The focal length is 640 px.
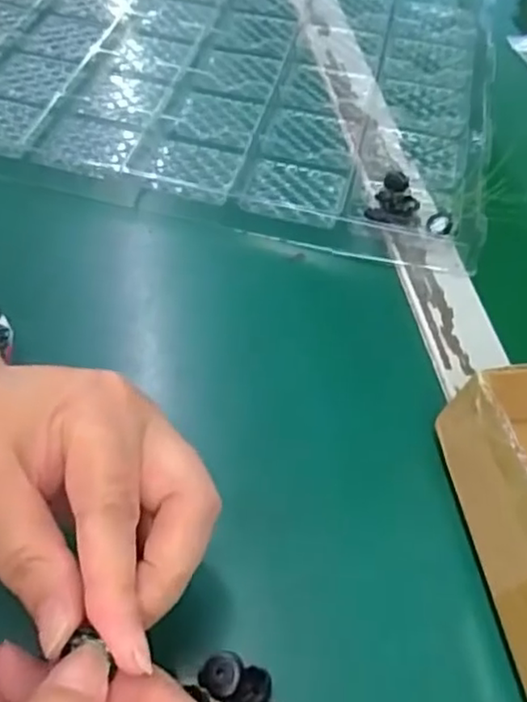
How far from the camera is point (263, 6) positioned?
0.536 meters

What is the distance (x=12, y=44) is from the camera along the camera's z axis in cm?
47.4

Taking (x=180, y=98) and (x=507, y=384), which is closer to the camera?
(x=507, y=384)

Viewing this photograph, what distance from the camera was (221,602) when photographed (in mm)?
300

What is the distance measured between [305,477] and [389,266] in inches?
5.32

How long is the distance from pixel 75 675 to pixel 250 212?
0.282m

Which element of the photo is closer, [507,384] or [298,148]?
[507,384]

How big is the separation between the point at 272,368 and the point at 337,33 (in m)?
0.325

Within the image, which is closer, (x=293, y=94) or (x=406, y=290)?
(x=406, y=290)

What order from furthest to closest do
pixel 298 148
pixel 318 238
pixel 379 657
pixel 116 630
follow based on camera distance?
pixel 298 148
pixel 318 238
pixel 379 657
pixel 116 630

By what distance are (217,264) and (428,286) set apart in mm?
127

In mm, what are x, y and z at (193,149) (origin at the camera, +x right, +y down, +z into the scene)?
(-49, -141, 429)

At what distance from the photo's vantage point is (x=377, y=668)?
0.922ft

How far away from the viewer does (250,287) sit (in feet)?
1.256

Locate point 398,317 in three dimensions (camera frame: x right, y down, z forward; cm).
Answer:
(7.8, -2.1, 36.6)

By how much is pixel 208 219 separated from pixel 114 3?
0.887ft

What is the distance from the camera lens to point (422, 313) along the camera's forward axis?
14.31 inches

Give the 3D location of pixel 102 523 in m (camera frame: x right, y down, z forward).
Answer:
(-0.045, 0.047, 0.182)

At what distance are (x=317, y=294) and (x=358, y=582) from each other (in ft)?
0.522

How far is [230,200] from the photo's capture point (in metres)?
0.391

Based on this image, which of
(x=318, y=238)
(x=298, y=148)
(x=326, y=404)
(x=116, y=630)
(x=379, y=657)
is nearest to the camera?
(x=116, y=630)

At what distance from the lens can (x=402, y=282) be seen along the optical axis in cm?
37.6

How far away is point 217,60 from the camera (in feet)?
1.620
